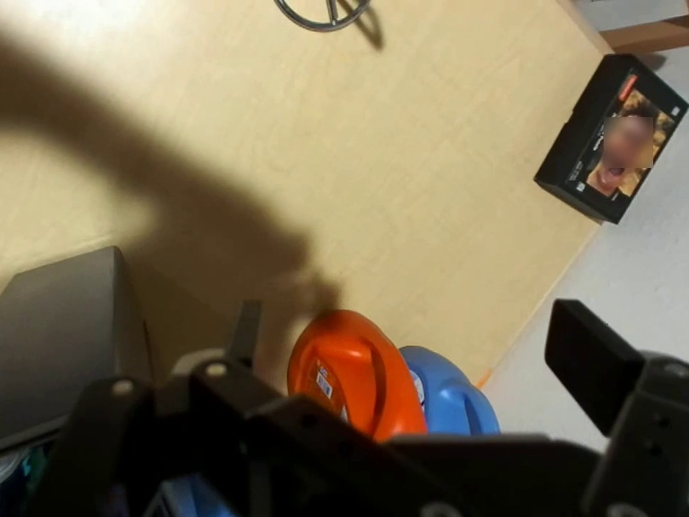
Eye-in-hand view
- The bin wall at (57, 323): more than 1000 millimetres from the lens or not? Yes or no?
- no
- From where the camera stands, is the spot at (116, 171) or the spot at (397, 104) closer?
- the spot at (116, 171)
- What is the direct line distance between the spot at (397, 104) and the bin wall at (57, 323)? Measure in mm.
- about 475 millimetres
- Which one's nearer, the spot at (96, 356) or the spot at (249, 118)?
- the spot at (96, 356)
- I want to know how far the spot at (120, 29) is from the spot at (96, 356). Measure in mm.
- about 363 millimetres
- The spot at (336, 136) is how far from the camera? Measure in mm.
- about 666 millimetres
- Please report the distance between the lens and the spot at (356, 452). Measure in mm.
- about 84 millimetres
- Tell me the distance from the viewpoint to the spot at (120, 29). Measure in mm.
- about 532 millimetres
